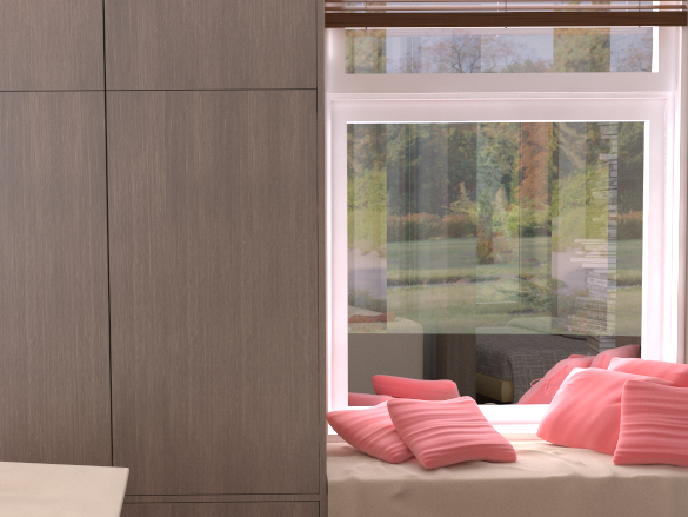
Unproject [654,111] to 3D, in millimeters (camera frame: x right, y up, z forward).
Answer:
(1207, 571, 4149)

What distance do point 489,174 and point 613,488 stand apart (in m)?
1.32

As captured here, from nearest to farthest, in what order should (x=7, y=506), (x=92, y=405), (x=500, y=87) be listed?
(x=7, y=506) → (x=92, y=405) → (x=500, y=87)

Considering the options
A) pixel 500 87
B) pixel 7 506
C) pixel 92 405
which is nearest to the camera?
pixel 7 506

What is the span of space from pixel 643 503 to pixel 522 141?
1465 mm

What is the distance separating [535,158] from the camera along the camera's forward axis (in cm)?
415

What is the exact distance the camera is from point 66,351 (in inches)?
132

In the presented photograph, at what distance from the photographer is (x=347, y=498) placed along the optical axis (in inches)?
134

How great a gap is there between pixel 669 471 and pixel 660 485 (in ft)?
0.24

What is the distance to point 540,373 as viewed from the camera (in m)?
4.17

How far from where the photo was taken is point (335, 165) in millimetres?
4086

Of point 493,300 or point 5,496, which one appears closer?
point 5,496

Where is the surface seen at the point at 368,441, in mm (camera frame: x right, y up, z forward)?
(88, -651, 3708)

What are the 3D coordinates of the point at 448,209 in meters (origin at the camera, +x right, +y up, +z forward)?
(0.41, 0.19, 4.14)

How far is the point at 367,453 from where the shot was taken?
12.2 ft

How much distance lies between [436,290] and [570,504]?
1.05m

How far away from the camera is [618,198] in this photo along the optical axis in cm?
417

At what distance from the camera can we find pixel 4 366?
3.34m

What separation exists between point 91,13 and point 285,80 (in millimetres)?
654

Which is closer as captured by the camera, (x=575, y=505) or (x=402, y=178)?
(x=575, y=505)

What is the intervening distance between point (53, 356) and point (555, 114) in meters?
2.12

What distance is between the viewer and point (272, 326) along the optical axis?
3.39 metres

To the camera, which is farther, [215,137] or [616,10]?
[616,10]
